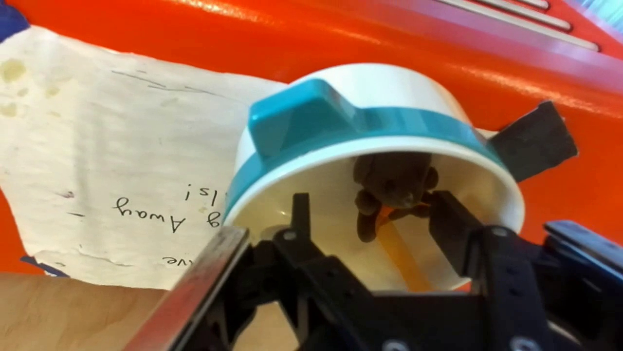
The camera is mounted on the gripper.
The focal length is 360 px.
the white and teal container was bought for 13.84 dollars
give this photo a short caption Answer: gripper reaching toward a toy-filled white and teal container
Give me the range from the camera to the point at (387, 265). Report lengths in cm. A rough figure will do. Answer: roughly 20 cm
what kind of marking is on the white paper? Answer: black handwriting
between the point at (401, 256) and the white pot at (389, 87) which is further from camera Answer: the point at (401, 256)
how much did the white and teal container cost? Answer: 13.84 dollars
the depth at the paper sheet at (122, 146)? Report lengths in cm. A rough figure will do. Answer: roughly 19 cm
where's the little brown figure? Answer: inside the white and teal container
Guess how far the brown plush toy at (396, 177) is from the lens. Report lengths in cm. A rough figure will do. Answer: roughly 16 cm
